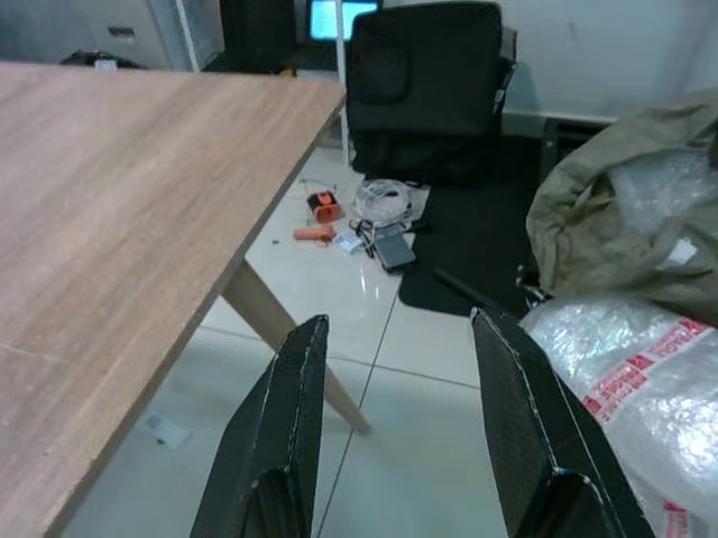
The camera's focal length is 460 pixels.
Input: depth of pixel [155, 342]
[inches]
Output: Approximately 9 in.
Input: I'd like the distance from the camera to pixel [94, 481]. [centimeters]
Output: Approximately 20 cm.
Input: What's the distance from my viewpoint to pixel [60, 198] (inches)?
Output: Approximately 14 in.
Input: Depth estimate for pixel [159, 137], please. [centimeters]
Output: Approximately 40 cm.
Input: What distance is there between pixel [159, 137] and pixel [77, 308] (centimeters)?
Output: Approximately 20 cm.
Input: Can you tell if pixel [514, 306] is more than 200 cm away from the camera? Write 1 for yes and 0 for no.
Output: 0
